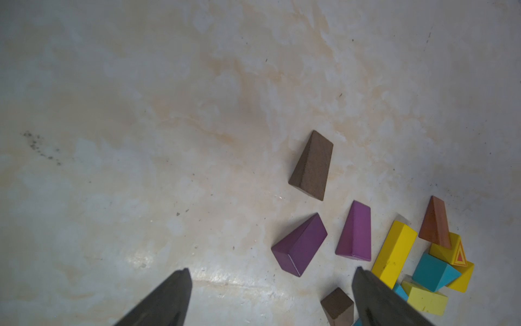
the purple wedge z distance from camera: 0.181 m
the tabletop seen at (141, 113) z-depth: 0.143 m
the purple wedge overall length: 0.062 m
